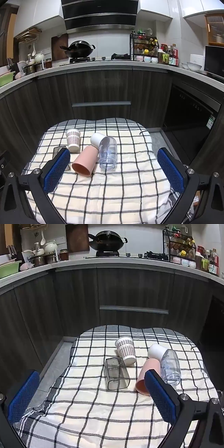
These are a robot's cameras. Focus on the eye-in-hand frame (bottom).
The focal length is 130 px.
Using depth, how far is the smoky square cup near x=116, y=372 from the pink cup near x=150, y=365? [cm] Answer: 11.9 centimeters
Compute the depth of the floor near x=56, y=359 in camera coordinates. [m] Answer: 1.084 meters
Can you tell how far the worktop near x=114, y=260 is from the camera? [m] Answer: 0.783 meters
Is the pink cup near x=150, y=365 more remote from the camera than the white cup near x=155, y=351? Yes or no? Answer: no
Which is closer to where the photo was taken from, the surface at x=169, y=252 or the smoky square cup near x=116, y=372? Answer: the smoky square cup near x=116, y=372
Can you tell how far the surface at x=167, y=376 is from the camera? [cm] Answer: 36.1 centimeters
